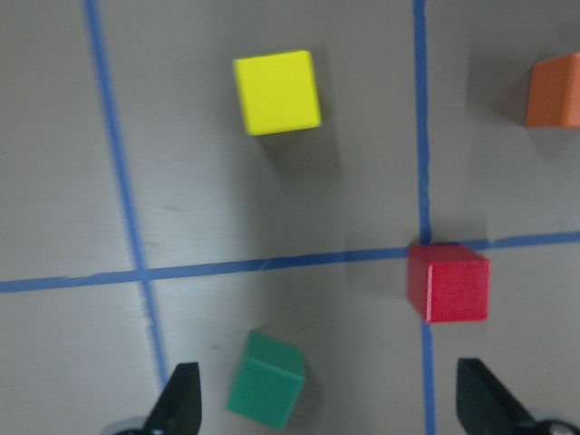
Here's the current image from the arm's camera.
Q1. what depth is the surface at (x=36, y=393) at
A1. 378 mm

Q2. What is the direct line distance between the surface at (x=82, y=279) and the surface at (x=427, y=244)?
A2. 295 mm

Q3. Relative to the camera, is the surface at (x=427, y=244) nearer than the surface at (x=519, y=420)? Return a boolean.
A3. False

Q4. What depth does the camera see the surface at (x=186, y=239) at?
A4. 352 mm

